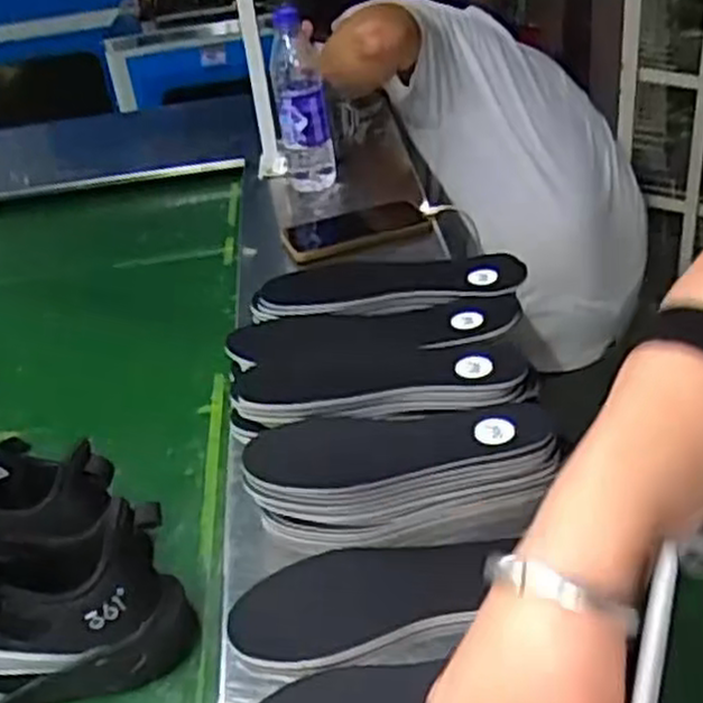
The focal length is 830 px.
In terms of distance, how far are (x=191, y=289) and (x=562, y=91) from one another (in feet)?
2.770

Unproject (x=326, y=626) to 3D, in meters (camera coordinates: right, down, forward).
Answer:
(-0.015, 0.169, 0.515)

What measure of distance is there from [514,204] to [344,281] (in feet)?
2.419

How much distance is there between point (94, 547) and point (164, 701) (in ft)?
0.351

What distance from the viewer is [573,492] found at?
29.0 centimetres

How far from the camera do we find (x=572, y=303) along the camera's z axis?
135.3 cm

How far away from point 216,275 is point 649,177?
3.264 feet

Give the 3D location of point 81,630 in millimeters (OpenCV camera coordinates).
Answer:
(-166, 171, 507)

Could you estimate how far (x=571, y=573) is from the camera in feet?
0.883

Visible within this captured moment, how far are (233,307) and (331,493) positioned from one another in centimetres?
38.7

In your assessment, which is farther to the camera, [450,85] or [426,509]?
[450,85]

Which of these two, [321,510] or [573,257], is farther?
[573,257]

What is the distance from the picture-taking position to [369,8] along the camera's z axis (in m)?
1.095

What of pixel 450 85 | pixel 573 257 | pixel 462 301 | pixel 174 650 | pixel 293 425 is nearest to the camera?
pixel 174 650

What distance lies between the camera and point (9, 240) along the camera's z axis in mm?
1136

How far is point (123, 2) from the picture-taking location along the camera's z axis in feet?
6.957

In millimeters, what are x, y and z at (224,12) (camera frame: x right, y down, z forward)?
(-318, -849, 2079)

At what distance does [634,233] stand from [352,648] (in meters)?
1.243

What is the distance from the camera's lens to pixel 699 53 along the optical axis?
1.419 m

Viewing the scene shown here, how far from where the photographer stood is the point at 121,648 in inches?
20.52

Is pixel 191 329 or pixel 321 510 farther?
pixel 191 329

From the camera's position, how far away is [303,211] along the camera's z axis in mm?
1066

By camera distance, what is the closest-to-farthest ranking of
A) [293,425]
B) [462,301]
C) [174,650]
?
[174,650] → [293,425] → [462,301]
